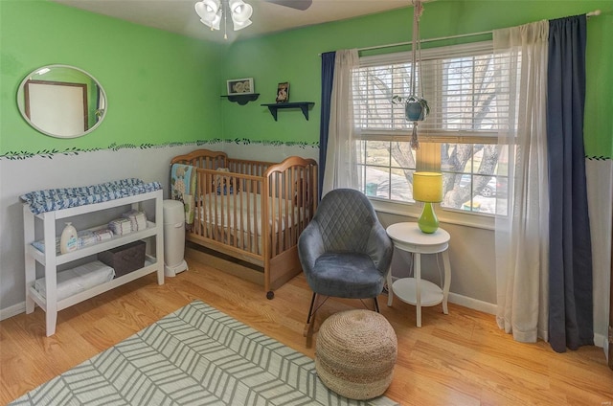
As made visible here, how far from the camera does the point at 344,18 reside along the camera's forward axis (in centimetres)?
289

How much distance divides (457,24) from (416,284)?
1.84 metres

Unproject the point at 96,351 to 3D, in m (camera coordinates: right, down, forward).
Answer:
(-1.30, 0.92, 2.12)

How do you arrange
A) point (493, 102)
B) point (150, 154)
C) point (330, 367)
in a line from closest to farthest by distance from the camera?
point (330, 367) < point (493, 102) < point (150, 154)

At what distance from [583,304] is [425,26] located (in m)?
2.14

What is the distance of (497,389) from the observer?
1.83 m

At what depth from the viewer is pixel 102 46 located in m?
2.84

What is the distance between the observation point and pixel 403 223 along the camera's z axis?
2.70 m

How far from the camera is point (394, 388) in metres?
1.83

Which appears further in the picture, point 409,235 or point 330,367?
point 409,235

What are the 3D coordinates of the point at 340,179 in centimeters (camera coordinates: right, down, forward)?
(30, -20, 299)

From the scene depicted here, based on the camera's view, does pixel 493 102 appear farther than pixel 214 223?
No

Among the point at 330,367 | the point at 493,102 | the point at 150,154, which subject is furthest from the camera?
the point at 150,154

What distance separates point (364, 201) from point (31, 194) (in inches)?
96.0

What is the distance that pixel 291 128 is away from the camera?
11.3 ft

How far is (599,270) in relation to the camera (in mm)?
2100

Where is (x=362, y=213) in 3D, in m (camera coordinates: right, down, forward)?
(0.43, 0.08, 2.66)

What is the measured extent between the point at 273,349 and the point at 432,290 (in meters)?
1.26

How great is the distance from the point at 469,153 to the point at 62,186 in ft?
10.3

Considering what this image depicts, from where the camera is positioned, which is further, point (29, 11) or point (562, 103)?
point (29, 11)

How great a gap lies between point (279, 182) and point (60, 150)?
67.4 inches

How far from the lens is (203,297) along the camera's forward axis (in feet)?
9.25

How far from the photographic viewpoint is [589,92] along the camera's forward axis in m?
2.02
